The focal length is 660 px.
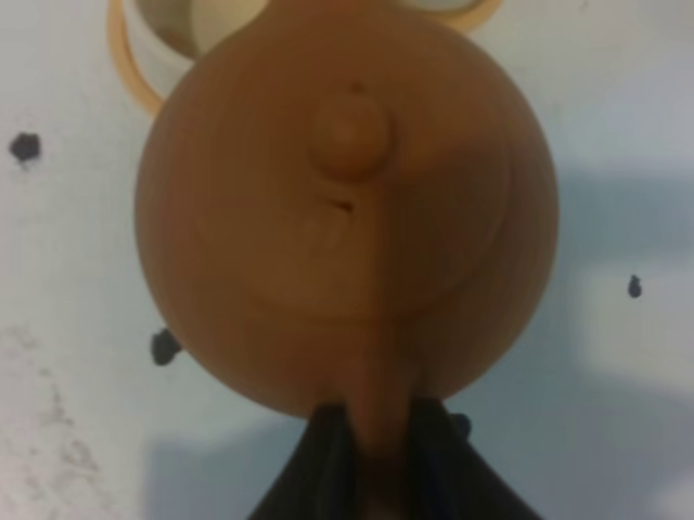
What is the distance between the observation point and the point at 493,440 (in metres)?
0.211

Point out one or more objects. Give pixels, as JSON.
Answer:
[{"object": "lid knob", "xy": [349, 131]}]

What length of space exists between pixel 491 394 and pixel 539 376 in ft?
0.058

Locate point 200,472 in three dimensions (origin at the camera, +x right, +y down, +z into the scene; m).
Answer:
(-0.043, 0.061, 0.192)

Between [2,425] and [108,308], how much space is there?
4.2 cm

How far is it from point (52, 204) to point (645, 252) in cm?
19.5

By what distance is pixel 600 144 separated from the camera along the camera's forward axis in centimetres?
23.6

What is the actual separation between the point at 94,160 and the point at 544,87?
0.152m

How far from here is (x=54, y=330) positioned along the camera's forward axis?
0.190 meters

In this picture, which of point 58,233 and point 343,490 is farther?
point 58,233

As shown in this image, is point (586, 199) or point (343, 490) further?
point (586, 199)

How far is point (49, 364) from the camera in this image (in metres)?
0.188

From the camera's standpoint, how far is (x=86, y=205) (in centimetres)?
19.6

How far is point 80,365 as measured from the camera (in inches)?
7.46

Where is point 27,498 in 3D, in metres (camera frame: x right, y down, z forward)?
(-0.087, 0.065, 0.181)

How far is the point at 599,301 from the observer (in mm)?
227

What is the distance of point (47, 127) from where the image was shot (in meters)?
0.196
